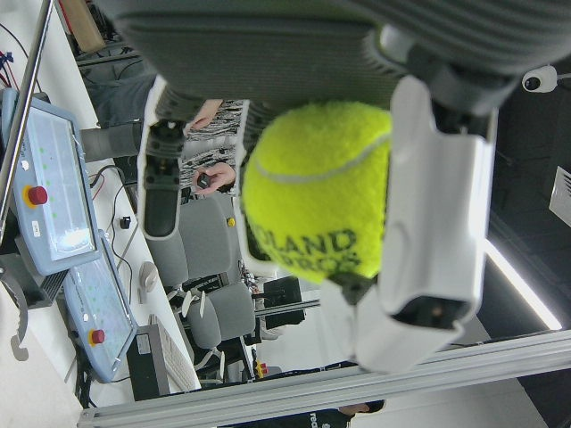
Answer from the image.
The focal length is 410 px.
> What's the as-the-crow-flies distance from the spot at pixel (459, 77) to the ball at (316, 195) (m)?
0.050 metres
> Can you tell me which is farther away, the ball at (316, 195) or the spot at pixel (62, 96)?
The spot at pixel (62, 96)
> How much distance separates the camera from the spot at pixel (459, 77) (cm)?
6.9 centimetres
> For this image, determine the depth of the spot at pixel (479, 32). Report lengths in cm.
6.2 centimetres
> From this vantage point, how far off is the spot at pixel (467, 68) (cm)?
6.8 centimetres
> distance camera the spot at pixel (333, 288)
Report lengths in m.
0.110 metres
